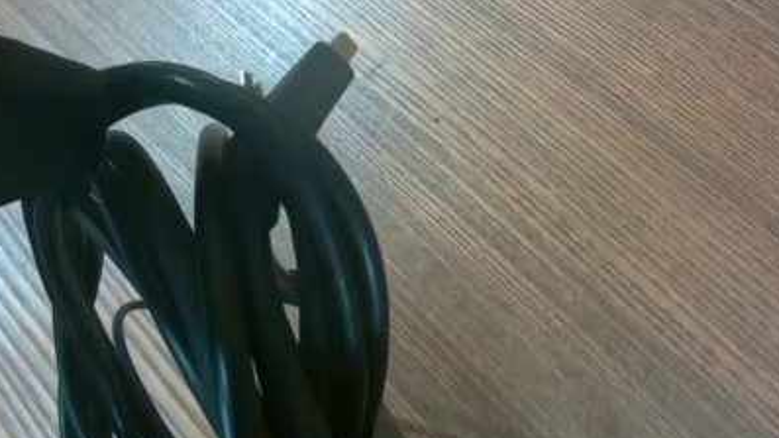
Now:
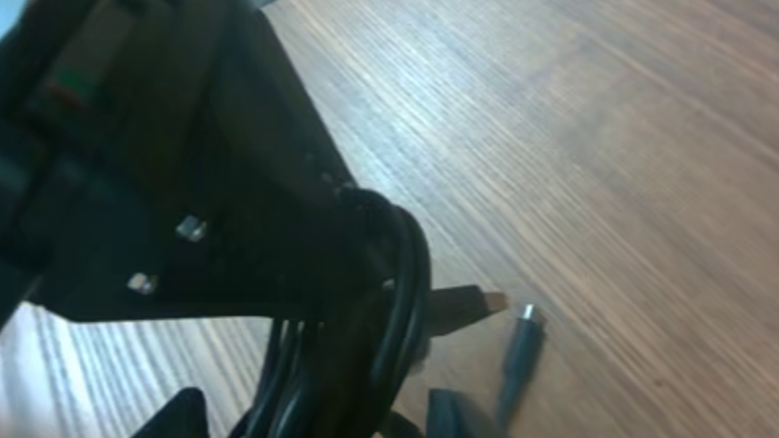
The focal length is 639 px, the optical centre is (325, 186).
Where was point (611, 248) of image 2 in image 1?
[386, 0]
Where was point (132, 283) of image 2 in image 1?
moved
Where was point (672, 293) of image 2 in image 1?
[444, 33]
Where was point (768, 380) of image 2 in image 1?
[530, 96]
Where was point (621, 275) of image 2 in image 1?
[397, 25]
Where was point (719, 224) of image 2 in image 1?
out of view
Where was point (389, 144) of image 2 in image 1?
out of view
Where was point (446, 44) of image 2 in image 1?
out of view
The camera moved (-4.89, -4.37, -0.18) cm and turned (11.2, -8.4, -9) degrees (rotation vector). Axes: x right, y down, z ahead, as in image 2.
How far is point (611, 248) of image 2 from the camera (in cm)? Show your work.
Match in image 1: (386, 0)
Lens distortion: small
Corrected for the turn = (386, 0) rotated by (-11.2, 8.4, 9) degrees = (497, 145)
Shift in x = 497 - 611 = -114 px
Pixels from centre = 497 - 325 = 172 px
Depth = (focal length * move right - pixels from centre * move ahead) / shift = (639 * (-4.89) - 172 * (-0.18)) / (-114) = (-3124.71 - (-30.96)) / (-114) = -3093.75 / (-114) = 27.1 cm
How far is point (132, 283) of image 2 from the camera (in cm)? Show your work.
Match in image 1: it moved, so can't triangulate
Depth ≈ 13.0 cm
